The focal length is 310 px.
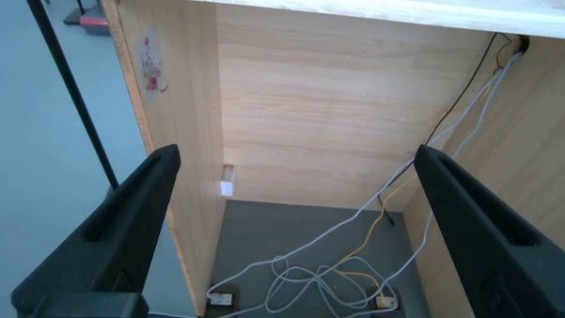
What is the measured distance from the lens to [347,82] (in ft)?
3.026

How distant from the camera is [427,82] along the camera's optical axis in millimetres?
920

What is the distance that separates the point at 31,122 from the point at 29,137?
104 millimetres

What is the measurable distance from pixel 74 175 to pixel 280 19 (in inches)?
43.83

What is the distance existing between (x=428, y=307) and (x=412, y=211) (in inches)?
13.58

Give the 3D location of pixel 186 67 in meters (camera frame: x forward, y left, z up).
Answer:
(0.571, 0.171, 0.163)

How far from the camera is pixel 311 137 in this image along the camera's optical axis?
3.504 feet

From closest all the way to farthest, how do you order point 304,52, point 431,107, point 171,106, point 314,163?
point 171,106 < point 304,52 < point 431,107 < point 314,163

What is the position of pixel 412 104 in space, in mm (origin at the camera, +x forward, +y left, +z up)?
(973, -392, 162)

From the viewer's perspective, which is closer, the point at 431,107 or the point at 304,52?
the point at 304,52

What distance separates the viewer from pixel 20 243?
1126mm

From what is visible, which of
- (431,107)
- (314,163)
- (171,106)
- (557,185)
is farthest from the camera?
(314,163)

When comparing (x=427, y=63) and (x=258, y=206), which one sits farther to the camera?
(x=258, y=206)

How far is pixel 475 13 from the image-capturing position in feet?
0.888

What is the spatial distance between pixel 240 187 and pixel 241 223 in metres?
0.139

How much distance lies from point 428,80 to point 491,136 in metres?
0.228

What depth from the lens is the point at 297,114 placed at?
1001 mm

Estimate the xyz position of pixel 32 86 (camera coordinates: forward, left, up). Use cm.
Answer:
(168.7, 132.7, 38.7)

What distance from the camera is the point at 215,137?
3.032ft

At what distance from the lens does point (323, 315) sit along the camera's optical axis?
1047mm

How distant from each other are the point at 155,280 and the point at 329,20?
3.140 feet

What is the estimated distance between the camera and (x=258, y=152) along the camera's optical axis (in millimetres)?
1116

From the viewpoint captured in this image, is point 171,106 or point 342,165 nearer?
point 171,106
